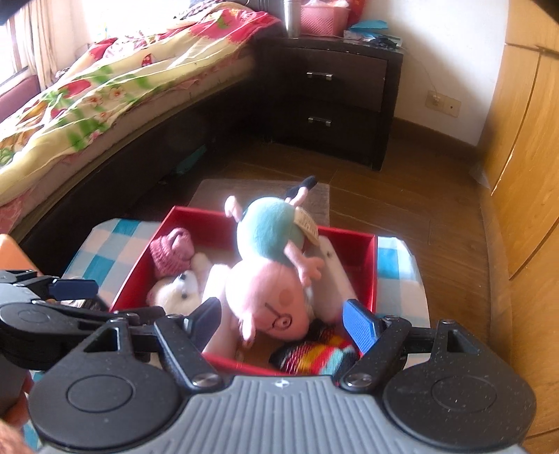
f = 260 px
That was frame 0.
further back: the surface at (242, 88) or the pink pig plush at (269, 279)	The surface at (242, 88).
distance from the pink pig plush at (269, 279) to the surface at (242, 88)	34 inches.
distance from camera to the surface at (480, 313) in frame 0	21 inches.
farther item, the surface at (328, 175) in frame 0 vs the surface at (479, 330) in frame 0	The surface at (328, 175) in frame 0.
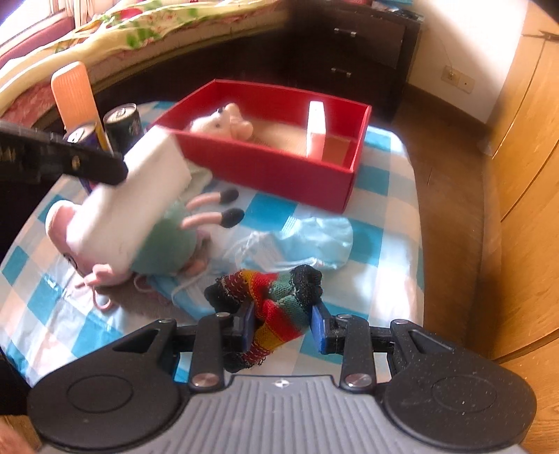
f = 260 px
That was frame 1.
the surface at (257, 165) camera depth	11 inches.
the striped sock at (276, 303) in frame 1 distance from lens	5 inches.
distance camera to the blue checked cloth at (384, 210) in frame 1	12 inches.
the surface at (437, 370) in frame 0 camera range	2 inches.
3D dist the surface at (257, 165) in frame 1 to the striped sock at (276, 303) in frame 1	8 inches.
